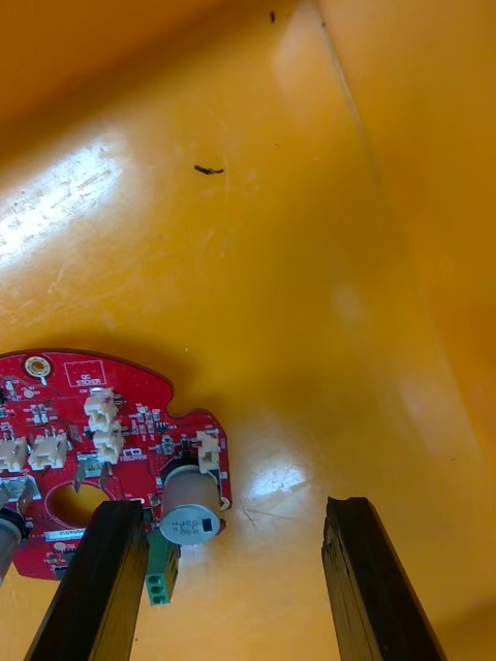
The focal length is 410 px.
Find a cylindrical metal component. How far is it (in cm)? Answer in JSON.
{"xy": [190, 506], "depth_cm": 10.5}
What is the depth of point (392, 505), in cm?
14.2
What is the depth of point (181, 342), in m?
0.119
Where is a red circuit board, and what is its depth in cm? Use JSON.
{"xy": [142, 403], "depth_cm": 10.8}
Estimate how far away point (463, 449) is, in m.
0.138
